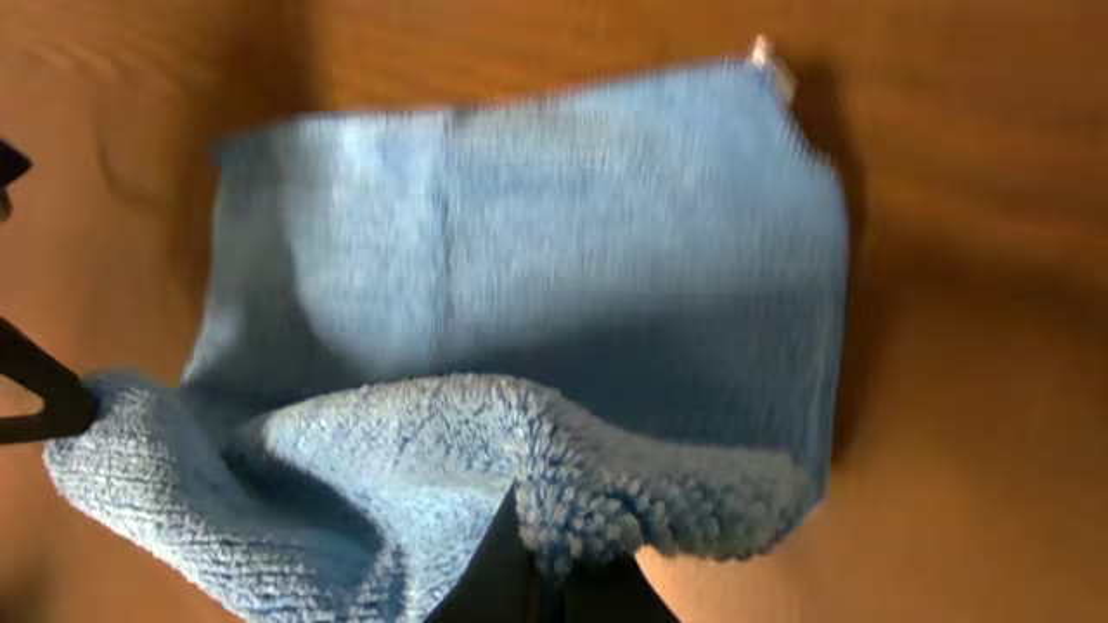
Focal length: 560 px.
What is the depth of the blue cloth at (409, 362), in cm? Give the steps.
True size ≈ 26.5 cm
Edge pixels: (103, 403), (844, 304)
Size in the image = sqrt((844 - 103)^2 + (403 - 304)^2) = 748 px
Depth = focal length * true size / size in the image = 560 * 26.5 / 748 = 19.8 cm
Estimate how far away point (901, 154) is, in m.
0.173
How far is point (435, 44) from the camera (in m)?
0.254
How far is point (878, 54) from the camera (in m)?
0.179
